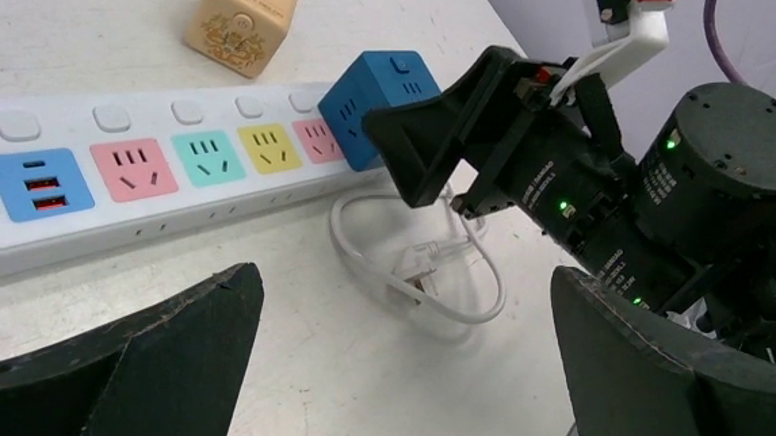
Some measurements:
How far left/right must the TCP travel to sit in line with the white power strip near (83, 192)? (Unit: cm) left: 15.7 cm
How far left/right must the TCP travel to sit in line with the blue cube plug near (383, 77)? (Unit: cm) left: 2.2 cm
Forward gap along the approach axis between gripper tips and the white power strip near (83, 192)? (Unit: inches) roughly 3.3 in
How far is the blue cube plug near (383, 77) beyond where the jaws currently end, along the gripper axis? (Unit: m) roughly 0.209 m
